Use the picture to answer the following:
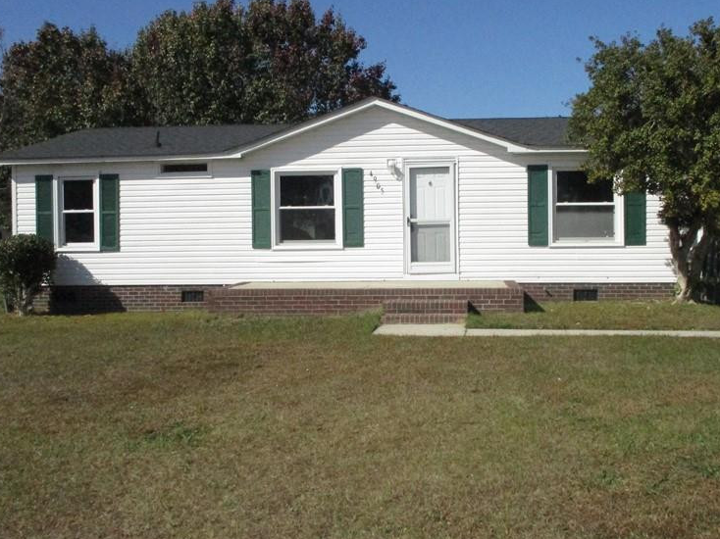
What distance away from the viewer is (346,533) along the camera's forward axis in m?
4.25

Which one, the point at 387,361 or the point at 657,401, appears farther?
the point at 387,361

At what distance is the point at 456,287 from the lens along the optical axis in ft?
41.1

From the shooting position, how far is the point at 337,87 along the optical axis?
1203 inches

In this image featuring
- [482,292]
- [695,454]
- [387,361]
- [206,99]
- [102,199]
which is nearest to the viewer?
[695,454]

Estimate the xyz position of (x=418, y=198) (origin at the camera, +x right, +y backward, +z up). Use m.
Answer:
(1.03, -14.22, 1.25)

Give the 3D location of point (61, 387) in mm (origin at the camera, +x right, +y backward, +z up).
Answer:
(-2841, -7836, -1122)

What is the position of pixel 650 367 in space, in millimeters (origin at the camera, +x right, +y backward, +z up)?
(2893, -8036, -979)

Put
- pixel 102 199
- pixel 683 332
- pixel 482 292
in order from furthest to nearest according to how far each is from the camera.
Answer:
pixel 102 199 > pixel 482 292 > pixel 683 332

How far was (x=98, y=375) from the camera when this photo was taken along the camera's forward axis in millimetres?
8346

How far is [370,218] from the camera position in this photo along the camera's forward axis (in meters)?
14.2

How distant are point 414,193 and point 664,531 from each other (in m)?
10.4

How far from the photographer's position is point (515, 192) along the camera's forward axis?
13990 millimetres

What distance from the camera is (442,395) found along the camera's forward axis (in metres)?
7.02

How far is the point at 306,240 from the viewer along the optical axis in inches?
574

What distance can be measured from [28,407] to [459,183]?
8778 millimetres

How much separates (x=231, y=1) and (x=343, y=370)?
24.7 meters

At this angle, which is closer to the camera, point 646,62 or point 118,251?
point 646,62

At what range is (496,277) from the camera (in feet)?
46.1

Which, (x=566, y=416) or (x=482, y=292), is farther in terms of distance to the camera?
(x=482, y=292)

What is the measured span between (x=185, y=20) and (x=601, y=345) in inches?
876

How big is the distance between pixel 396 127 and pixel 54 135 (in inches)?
633

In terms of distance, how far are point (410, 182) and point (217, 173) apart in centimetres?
351
